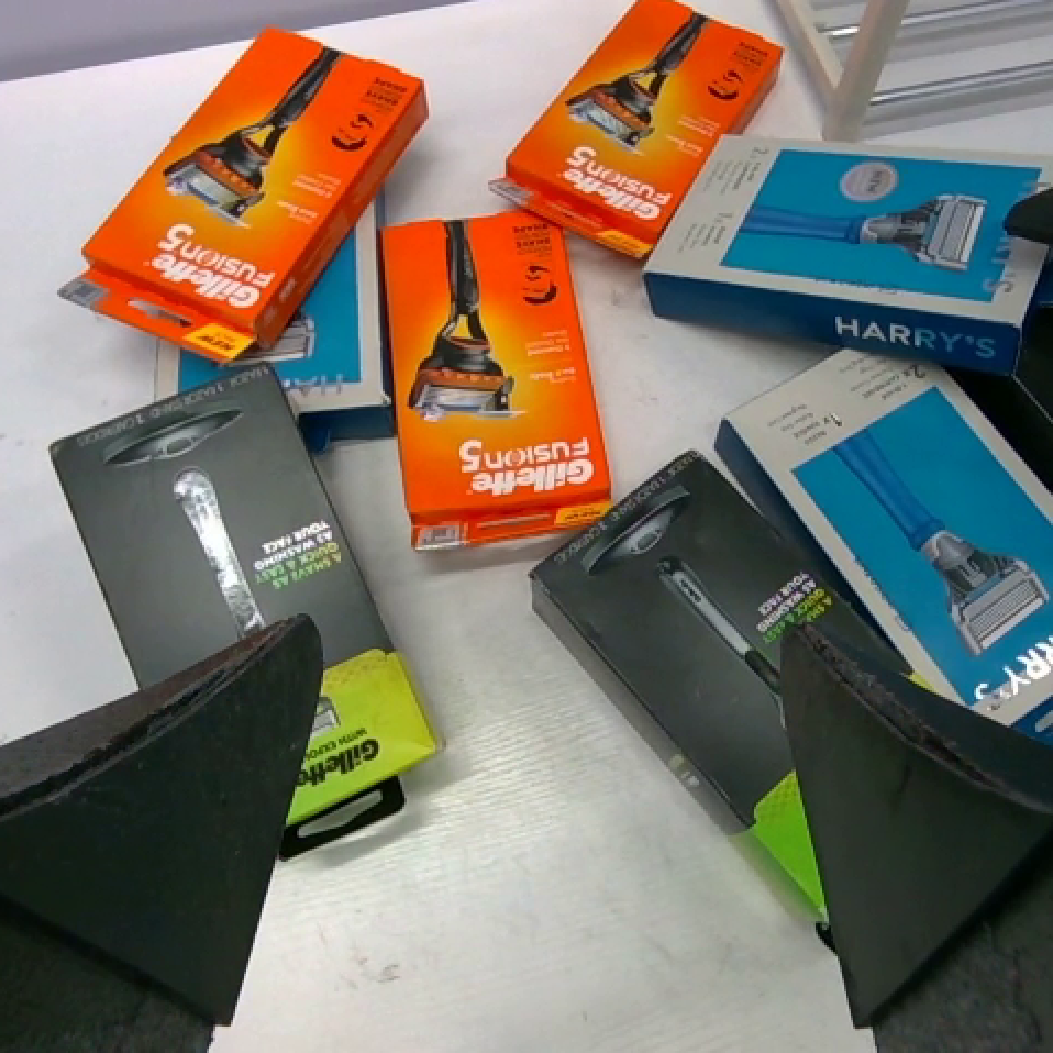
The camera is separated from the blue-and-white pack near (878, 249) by 41.8 cm.
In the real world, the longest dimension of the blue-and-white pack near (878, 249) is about 18.4 cm.
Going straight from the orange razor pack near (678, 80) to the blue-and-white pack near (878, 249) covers 18.5 cm.
